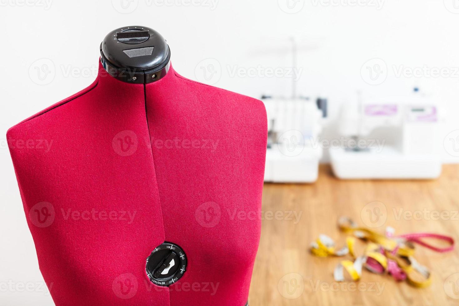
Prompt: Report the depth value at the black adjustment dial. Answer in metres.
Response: 1.028 meters

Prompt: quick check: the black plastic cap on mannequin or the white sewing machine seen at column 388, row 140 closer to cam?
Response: The black plastic cap on mannequin

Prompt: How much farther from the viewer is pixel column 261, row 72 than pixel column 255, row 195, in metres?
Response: 1.520 meters

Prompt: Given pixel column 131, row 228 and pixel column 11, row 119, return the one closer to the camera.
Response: Pixel column 131, row 228

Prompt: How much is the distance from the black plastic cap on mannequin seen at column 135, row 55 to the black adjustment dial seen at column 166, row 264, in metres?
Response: 0.299 meters

